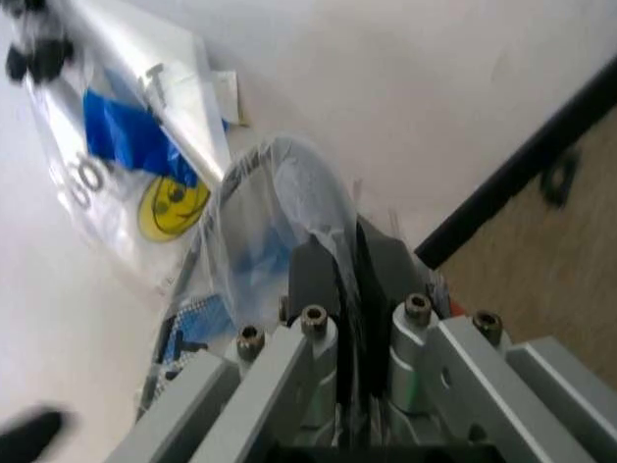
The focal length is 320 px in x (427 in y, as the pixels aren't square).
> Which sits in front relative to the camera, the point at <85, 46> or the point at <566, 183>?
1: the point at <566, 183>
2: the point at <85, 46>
2
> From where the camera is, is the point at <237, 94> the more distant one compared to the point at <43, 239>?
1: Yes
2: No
2
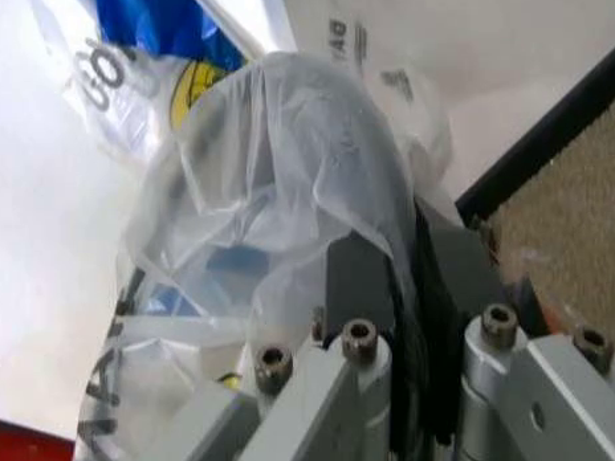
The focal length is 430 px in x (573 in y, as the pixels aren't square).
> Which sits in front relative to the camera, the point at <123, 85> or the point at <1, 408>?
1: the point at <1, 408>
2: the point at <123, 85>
2
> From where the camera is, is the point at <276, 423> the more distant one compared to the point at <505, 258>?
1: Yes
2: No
2
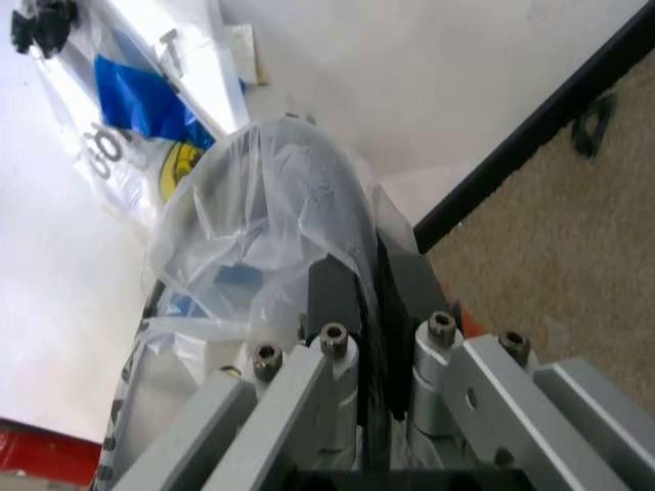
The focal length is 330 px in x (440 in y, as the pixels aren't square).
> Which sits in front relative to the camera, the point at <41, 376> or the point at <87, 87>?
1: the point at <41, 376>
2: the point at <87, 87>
2
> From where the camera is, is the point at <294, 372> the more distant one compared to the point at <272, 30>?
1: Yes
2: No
2
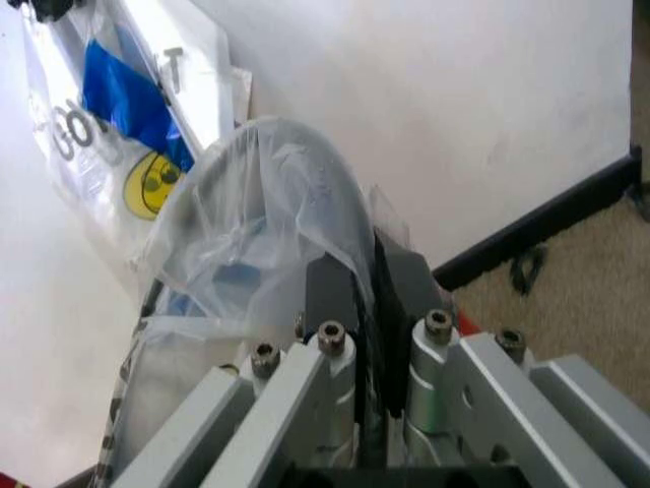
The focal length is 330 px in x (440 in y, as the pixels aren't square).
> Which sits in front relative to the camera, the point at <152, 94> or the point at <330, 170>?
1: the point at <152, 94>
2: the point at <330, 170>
2
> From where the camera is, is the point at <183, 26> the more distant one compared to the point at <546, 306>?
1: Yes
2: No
2
